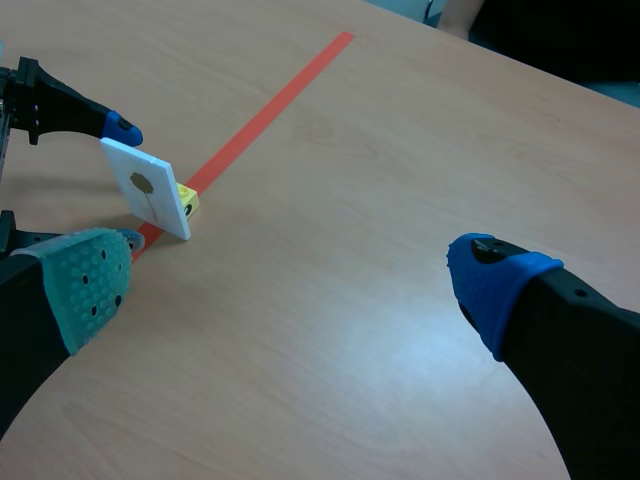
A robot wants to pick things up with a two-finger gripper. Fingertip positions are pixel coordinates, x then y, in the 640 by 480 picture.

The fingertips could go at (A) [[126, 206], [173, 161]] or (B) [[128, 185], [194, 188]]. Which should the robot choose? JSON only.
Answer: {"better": "A", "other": "finger_hits_object"}

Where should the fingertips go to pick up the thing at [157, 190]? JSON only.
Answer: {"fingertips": [[124, 207], [163, 157]]}

